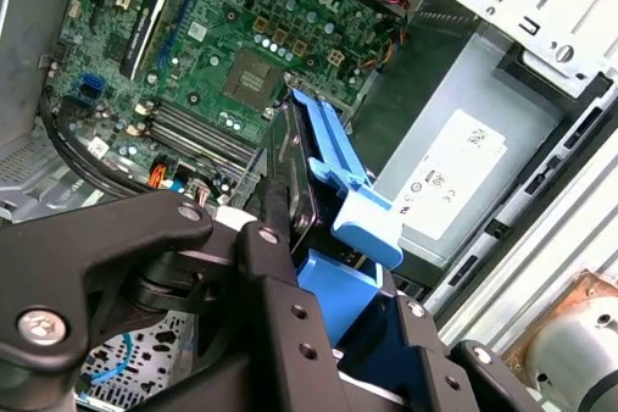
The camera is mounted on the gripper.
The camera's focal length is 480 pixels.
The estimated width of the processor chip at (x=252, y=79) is 4.0 cm.
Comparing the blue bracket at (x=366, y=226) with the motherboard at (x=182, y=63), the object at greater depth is the motherboard.
